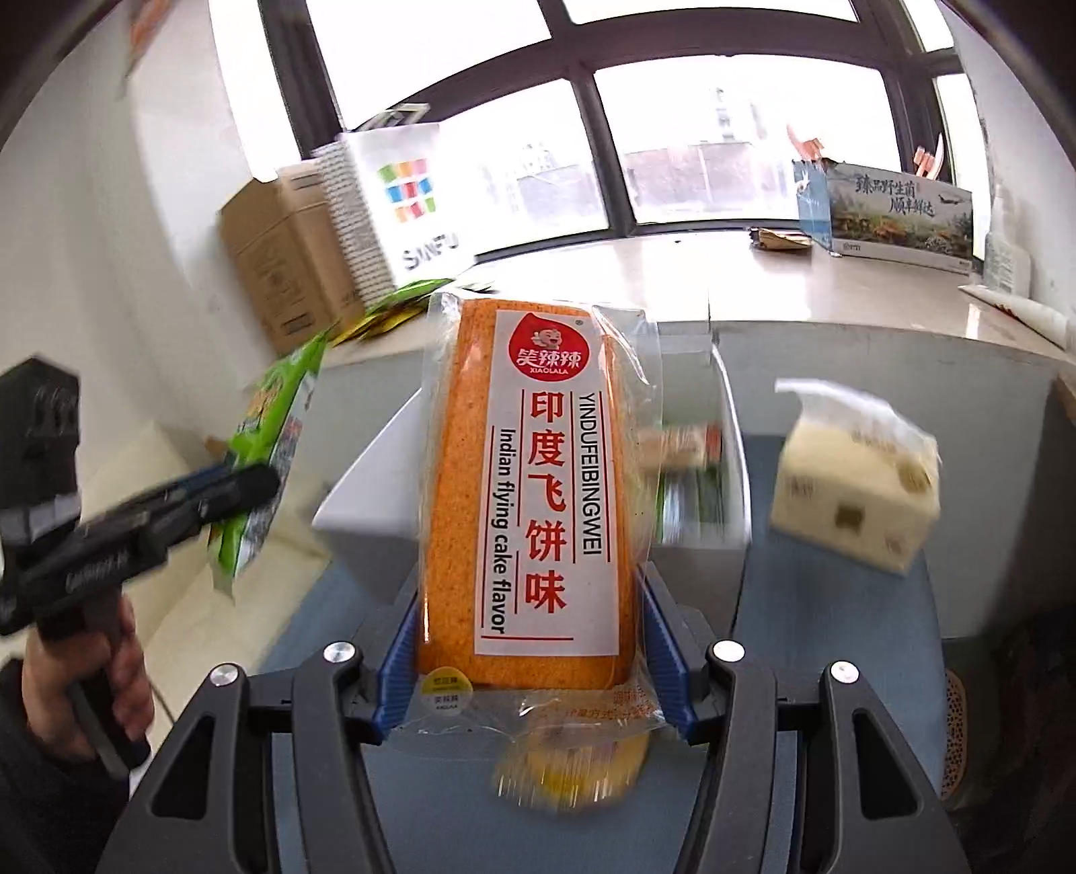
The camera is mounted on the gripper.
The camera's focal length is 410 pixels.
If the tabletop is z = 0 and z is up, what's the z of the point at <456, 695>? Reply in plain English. It's 180 millimetres up.
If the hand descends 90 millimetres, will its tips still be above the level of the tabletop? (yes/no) Yes.
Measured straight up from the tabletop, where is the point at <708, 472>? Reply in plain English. Its height is 68 millimetres.
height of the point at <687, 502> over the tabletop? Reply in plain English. It's 57 millimetres up.
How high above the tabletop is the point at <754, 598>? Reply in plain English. It's 0 millimetres up.
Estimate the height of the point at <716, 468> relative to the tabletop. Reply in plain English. It's 68 millimetres up.
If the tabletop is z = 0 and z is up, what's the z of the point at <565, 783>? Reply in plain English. Its height is 18 millimetres.
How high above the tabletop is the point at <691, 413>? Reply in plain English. Its height is 58 millimetres.
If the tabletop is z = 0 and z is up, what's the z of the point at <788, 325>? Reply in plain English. It's 120 millimetres up.
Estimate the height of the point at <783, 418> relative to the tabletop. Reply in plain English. Its height is 19 millimetres.
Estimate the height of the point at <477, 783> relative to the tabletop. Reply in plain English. Its height is 0 millimetres.
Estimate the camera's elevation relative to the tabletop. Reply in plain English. It's 271 millimetres up.
